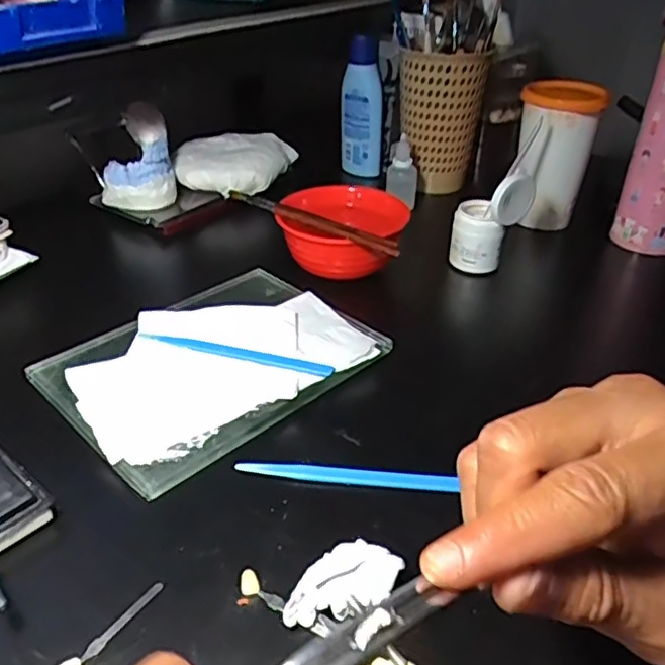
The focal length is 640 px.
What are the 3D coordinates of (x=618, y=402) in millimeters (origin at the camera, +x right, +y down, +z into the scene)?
(87, 21, 194)

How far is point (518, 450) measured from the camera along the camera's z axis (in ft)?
0.603

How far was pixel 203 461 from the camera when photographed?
1.180 feet

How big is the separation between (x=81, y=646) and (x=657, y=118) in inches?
21.50

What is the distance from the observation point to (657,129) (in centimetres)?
52.8

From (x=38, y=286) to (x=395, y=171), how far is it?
35.0 cm

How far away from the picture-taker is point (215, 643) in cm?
27.9

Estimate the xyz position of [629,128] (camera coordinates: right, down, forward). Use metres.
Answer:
(0.304, -0.209, 0.655)

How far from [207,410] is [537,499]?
0.832 ft

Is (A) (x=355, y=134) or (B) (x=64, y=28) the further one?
(A) (x=355, y=134)

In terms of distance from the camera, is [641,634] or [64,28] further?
[64,28]

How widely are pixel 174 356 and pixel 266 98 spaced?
0.473m

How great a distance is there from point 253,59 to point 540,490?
69.4 cm

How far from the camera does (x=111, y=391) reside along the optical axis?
0.393 m

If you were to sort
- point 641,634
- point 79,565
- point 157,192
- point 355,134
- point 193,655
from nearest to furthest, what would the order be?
point 641,634 → point 193,655 → point 79,565 → point 157,192 → point 355,134

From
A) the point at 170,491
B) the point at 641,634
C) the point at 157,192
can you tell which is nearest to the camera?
the point at 641,634

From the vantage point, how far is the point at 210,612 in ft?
0.950

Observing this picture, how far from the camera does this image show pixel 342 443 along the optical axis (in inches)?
14.92

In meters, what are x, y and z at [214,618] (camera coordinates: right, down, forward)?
(-0.053, 0.129, 0.288)

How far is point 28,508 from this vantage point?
0.317 meters

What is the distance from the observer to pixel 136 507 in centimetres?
34.0

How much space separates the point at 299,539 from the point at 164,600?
0.070m

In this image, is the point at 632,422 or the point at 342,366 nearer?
the point at 632,422
